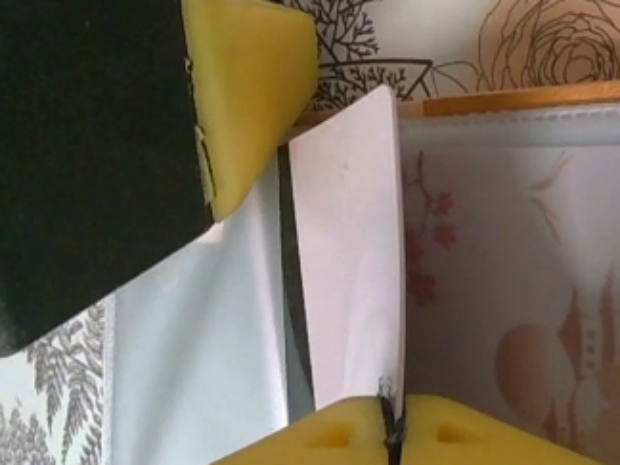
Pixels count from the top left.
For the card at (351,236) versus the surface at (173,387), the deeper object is the surface at (173,387).
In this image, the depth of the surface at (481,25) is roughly 11.6cm.
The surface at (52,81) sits 9.6cm from the camera.
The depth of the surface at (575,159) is 8.8cm.
